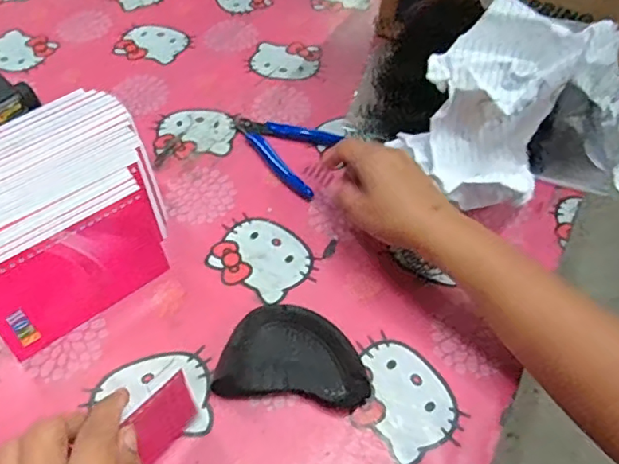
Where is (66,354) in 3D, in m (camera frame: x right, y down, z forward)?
(-0.179, 0.090, 0.384)

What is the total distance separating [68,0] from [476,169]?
21.74 inches

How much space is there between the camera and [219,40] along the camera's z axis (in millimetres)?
640

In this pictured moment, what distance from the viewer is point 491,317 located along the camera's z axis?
0.385m

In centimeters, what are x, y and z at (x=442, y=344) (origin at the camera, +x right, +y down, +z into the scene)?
(10.1, 8.6, 42.1)

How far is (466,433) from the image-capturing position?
380 mm

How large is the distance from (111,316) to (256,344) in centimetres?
11.8

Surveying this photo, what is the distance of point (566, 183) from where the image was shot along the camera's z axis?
0.531 m

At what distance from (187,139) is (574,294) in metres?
0.364

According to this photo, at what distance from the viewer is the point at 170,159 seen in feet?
1.679

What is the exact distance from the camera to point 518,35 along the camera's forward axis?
42.3 centimetres

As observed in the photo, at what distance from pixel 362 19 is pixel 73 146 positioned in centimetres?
42.8

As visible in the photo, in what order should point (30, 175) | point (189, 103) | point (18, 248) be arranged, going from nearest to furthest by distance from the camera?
point (18, 248), point (30, 175), point (189, 103)

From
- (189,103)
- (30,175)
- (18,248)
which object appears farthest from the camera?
(189,103)

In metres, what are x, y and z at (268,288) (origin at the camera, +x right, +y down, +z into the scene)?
(-0.034, 0.046, 0.434)

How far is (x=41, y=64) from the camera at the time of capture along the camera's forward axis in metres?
0.586

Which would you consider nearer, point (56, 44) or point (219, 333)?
point (219, 333)

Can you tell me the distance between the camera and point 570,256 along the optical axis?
1.653 meters

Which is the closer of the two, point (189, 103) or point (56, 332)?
point (56, 332)

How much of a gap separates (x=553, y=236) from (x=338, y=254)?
194 mm

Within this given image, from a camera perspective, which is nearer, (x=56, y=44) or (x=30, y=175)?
(x=30, y=175)

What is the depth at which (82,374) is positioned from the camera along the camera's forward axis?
377 mm

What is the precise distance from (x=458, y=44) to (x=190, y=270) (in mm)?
280
